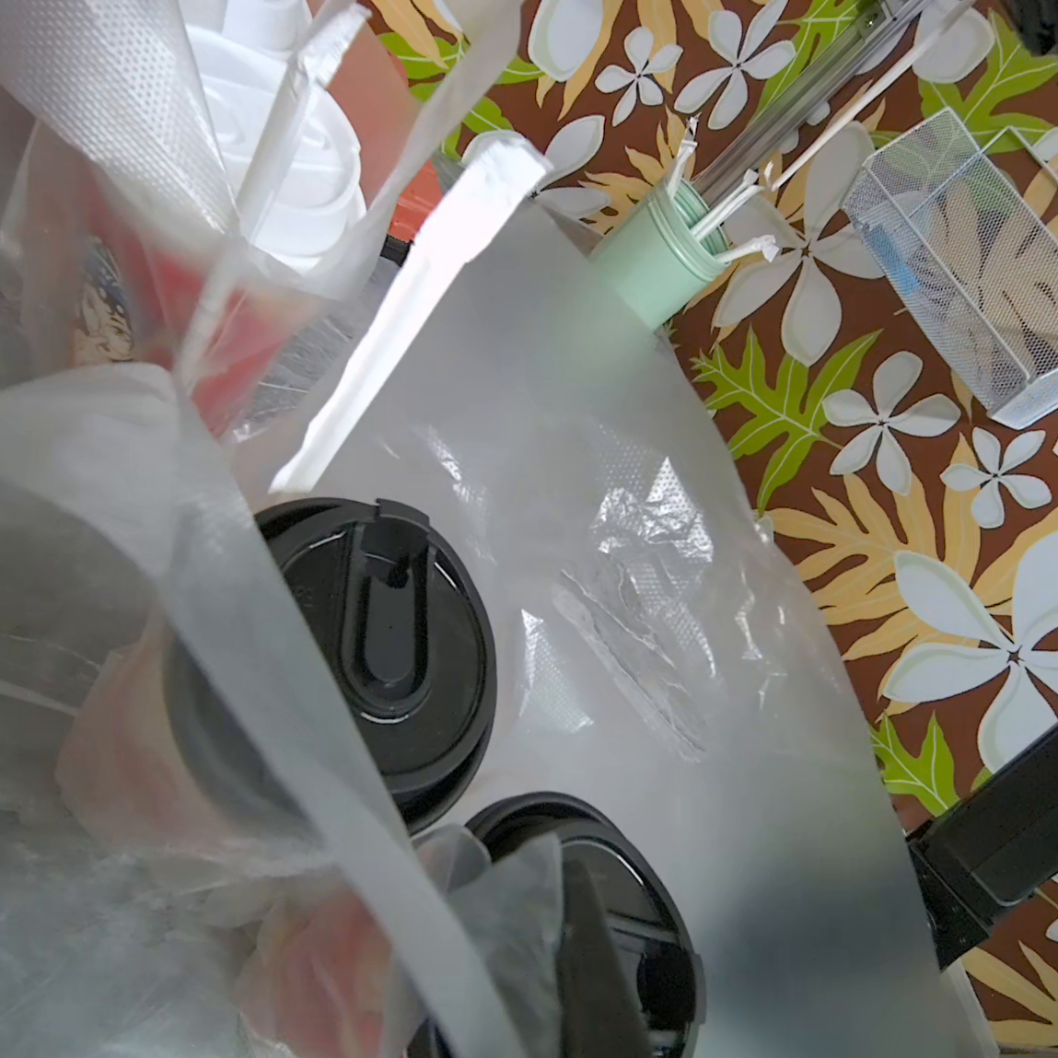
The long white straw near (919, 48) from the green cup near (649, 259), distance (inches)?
16.7 in

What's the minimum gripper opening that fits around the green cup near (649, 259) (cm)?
12.8 cm

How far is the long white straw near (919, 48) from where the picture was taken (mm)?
691 mm

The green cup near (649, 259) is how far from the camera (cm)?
59.6 cm

